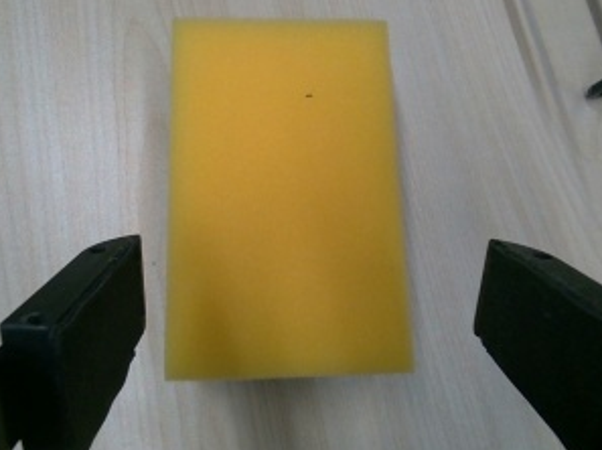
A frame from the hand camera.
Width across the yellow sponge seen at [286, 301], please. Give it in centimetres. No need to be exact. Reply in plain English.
Around 7 cm across.
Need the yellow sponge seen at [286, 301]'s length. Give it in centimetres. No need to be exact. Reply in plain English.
My estimate is 11 cm.
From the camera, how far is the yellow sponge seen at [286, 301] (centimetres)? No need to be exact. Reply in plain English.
Estimated at 13 cm.
